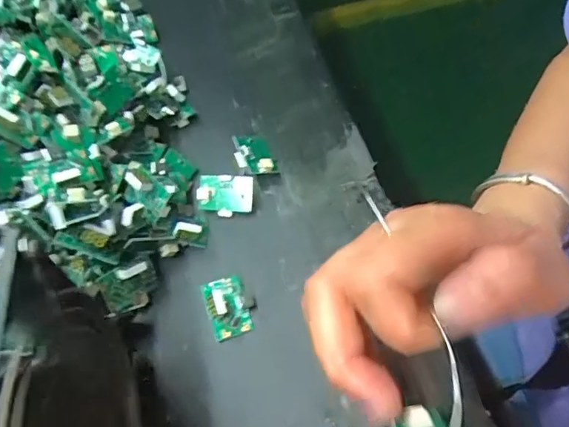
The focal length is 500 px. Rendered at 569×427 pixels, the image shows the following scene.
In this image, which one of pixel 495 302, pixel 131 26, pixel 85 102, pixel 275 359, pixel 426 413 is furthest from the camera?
pixel 131 26

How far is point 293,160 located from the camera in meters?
0.318

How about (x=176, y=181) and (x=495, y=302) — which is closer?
(x=495, y=302)

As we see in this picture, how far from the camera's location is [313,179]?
310 millimetres

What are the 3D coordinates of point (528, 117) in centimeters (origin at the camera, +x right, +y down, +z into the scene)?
(16.0, -6.3, 32.8)

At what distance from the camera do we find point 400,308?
0.161 meters

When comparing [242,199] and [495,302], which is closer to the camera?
[495,302]

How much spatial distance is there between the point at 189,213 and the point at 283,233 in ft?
0.184

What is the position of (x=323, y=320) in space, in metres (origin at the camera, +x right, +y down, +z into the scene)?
(0.013, 0.037, 0.174)

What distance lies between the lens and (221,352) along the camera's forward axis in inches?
9.94

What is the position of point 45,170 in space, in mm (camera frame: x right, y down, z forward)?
(-124, -22, 259)

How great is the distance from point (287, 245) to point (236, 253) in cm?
2.9

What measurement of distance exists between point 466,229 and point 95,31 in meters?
0.301

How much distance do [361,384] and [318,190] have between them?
0.514ft

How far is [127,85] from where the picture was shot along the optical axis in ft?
1.001

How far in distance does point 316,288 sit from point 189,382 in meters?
0.104

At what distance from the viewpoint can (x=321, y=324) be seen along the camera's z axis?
0.174 meters

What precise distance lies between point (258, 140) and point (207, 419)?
0.549 ft

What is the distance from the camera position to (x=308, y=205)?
0.300 meters

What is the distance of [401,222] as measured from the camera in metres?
0.187

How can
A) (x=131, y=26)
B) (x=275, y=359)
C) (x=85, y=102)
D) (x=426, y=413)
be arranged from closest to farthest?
(x=426, y=413), (x=275, y=359), (x=85, y=102), (x=131, y=26)

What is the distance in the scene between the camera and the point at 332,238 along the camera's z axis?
0.286m
